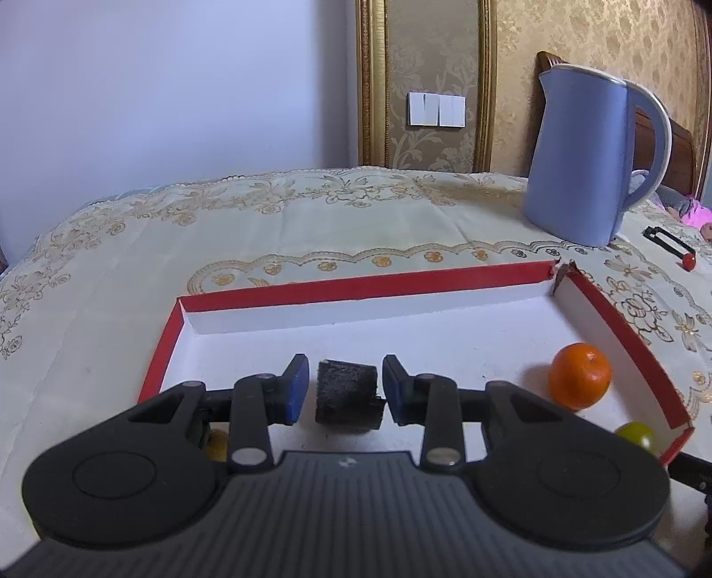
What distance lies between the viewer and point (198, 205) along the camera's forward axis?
1.502ft

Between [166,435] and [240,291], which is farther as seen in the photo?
[240,291]

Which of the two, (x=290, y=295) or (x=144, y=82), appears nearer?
(x=290, y=295)

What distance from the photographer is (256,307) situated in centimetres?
22.9

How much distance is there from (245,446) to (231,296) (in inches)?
6.78

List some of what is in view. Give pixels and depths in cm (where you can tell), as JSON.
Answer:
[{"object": "red-rimmed white tray", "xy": [356, 285], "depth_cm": 23.4}, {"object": "green fruit", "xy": [635, 436]}]

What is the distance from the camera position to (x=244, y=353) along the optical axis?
0.219 m

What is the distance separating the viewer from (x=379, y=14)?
1.963 feet

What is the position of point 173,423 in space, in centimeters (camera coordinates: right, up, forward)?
(-4.2, -3.5, 6.7)

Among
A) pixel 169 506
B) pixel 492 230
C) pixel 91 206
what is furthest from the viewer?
pixel 91 206

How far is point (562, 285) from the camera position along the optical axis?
252 millimetres

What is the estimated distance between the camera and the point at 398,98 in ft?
2.435

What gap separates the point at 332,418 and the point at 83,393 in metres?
0.194

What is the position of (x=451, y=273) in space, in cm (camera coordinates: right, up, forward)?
(7.8, 0.6, 24.2)

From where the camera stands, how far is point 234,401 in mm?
83

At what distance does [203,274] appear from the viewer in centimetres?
30.9

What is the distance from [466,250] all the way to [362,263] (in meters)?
0.115

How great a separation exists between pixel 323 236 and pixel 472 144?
0.717m
